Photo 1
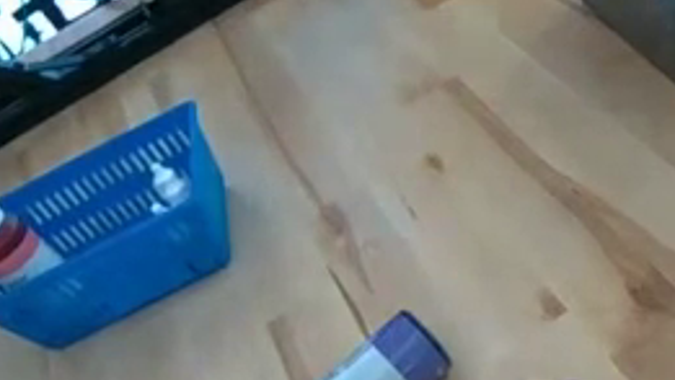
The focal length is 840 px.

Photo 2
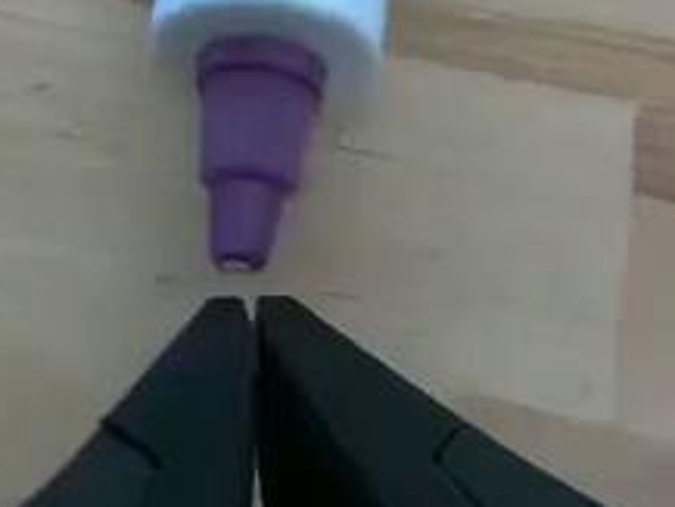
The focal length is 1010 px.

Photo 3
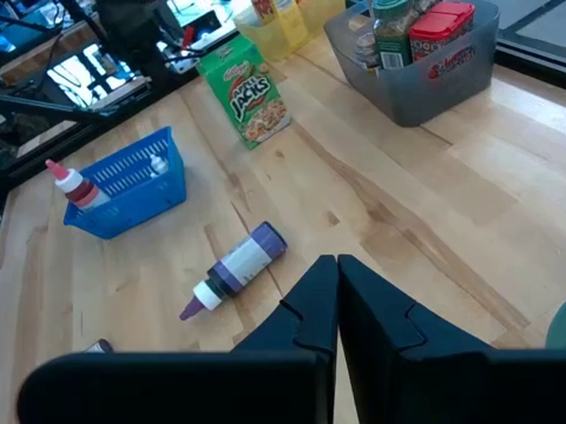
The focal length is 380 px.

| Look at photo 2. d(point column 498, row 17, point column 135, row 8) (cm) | 5 |
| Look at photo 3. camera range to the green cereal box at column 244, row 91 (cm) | 48 |
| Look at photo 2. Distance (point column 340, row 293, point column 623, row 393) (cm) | 4 |
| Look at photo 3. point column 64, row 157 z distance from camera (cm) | 77 |
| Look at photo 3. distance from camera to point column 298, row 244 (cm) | 39 |
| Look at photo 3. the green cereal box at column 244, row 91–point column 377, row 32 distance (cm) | 17 |
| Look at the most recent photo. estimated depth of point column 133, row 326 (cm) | 41 |
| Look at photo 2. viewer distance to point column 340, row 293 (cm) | 13 |
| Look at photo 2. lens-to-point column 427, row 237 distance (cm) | 13 |
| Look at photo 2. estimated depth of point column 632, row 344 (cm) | 13 |
